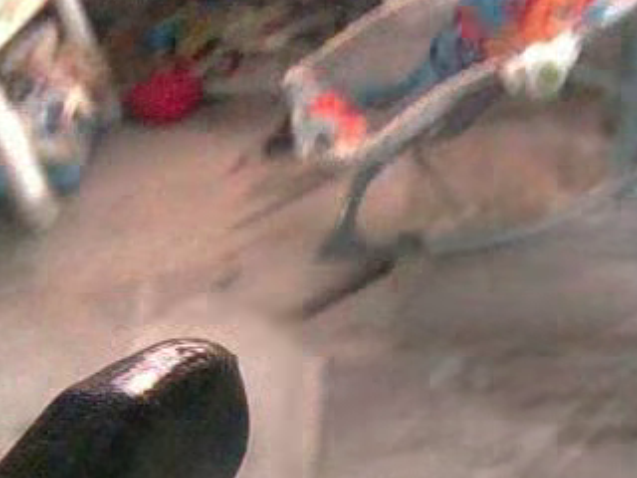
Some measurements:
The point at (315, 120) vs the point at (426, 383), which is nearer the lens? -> The point at (426, 383)
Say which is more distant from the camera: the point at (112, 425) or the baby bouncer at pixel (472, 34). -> The baby bouncer at pixel (472, 34)
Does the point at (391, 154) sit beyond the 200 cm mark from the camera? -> No
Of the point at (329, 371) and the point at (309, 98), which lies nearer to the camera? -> The point at (329, 371)
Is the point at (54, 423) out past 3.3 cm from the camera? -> Yes
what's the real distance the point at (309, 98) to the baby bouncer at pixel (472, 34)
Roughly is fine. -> 31 cm
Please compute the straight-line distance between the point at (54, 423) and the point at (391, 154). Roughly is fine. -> 117 cm
